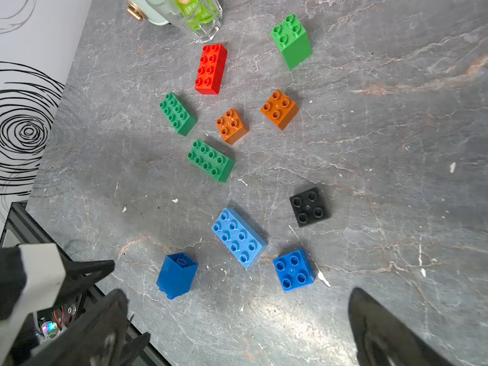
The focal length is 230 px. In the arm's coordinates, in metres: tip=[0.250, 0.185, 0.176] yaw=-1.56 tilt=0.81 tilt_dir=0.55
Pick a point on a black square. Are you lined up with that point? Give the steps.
Black square: at (308, 204)
Where the gripper would land if it went straight down: (315, 253)
Offset right in the picture ≈ 0.000 m
Offset up in the picture ≈ 0.048 m
Picture right, in the arm's axes = (cos(yaw), sin(yaw)) = (cos(-1.56), sin(-1.56)) = (0.011, -1.000)
Picture up, in the arm's axes = (-sin(yaw), cos(yaw)) = (1.000, 0.011)
Move = offset right × picture right + offset up × picture up = 0.000 × (0.011, -1.000) + 0.048 × (1.000, 0.011) = (0.048, 0.001) m
Goal = tip + move = (0.250, 0.185) + (0.048, 0.001) = (0.298, 0.186) m
Distance to move = √(0.048² + 0.001²) = 0.048 m
Lined up (within 0.02 m)? 0.048 ≥ 0.02, so no
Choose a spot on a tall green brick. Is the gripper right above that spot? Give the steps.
Tall green brick: at (288, 33)
Where the gripper would land if it went straight down: (315, 253)
Offset right in the picture ≈ -0.008 m
Offset up in the picture ≈ 0.224 m
Picture right, in the arm's axes = (cos(yaw), sin(yaw)) = (cos(-1.56), sin(-1.56)) = (0.011, -1.000)
Picture up, in the arm's axes = (-sin(yaw), cos(yaw)) = (1.000, 0.011)
Move = offset right × picture right + offset up × picture up = -0.008 × (0.011, -1.000) + 0.224 × (1.000, 0.011) = (0.224, 0.010) m
Goal = tip + move = (0.250, 0.185) + (0.224, 0.010) = (0.474, 0.195) m
Distance to move = √(0.224² + 0.010²) = 0.224 m
Lined up (within 0.02 m)? 0.224 ≥ 0.02, so no
